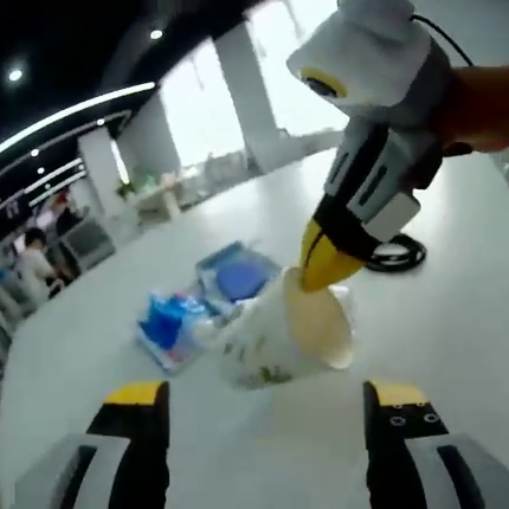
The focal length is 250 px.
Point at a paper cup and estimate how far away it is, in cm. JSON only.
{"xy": [292, 334], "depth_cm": 13.0}
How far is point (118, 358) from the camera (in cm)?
32.3
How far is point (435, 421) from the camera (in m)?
0.067
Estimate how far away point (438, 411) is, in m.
0.150
